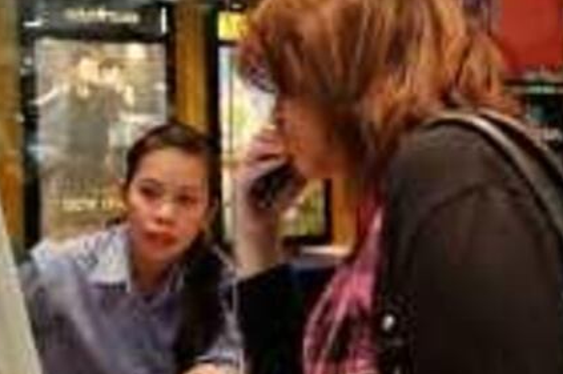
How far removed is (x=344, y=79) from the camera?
105 cm

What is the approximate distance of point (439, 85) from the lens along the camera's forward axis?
1.04 m

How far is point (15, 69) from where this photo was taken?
4.06 m

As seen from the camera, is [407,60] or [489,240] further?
[407,60]

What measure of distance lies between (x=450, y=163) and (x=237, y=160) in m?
0.80

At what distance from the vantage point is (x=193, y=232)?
257cm

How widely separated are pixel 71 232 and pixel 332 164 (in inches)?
113

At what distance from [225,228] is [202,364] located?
0.92 ft

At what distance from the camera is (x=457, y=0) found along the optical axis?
3.67ft

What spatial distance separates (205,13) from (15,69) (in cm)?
63

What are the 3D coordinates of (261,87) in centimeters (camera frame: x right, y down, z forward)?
(-2, -9, 118)

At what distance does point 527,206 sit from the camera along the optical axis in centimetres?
89

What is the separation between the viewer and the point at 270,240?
1.60m

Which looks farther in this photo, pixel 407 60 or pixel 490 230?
pixel 407 60

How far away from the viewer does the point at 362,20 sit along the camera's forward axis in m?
1.05

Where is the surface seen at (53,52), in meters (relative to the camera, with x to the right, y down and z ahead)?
(-0.73, -0.43, 4.16)

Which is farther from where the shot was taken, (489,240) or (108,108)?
(108,108)

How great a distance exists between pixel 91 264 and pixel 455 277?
5.99 ft

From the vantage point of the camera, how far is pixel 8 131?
405cm

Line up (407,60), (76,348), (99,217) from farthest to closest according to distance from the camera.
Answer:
(99,217) → (76,348) → (407,60)

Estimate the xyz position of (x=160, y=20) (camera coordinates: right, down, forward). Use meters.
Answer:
(-0.40, -0.55, 4.37)

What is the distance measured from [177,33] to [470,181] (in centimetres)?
351

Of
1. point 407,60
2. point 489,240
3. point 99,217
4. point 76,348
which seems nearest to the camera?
point 489,240
